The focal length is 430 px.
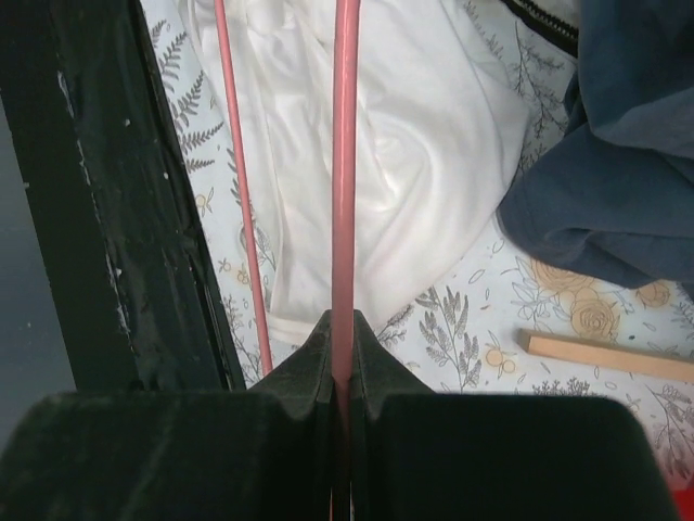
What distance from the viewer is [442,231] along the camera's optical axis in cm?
28.1

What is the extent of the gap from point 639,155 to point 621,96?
0.147 ft

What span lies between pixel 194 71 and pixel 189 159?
0.06m

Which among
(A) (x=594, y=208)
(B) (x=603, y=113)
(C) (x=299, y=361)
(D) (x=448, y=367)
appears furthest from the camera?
(D) (x=448, y=367)

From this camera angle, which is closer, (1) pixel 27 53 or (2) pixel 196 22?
(2) pixel 196 22

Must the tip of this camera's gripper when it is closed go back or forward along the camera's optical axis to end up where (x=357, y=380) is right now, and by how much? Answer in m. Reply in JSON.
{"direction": "back", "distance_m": 0.063}

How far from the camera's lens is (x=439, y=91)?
0.837 ft

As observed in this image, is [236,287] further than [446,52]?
Yes

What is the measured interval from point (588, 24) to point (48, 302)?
40.3cm

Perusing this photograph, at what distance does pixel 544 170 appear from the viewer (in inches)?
9.69

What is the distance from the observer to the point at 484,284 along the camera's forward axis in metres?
0.28

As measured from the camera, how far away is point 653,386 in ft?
0.89

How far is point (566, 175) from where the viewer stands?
0.24 metres

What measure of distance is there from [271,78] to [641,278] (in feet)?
0.86

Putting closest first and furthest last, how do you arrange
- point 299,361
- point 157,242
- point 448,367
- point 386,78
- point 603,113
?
point 299,361, point 603,113, point 386,78, point 448,367, point 157,242

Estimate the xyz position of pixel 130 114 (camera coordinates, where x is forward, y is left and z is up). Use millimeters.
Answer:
(318, 163, 114)

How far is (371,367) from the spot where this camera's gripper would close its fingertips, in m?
0.06

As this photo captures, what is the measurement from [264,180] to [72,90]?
179mm

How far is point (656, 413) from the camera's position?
270 mm

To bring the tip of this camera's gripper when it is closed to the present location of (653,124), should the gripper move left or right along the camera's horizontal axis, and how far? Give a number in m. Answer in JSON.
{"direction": "right", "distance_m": 0.111}

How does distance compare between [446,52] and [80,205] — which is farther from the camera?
[80,205]

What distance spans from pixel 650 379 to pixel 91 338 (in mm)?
396

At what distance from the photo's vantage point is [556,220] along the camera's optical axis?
0.24 metres

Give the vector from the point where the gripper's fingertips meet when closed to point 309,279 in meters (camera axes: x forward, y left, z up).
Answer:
(0.150, 0.025, 0.009)

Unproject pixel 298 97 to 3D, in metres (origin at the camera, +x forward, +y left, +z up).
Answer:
(0.278, 0.032, 0.110)

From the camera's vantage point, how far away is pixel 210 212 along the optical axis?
1.009ft

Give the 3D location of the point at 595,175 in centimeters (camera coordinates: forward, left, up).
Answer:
(23.5, -13.8, 5.0)
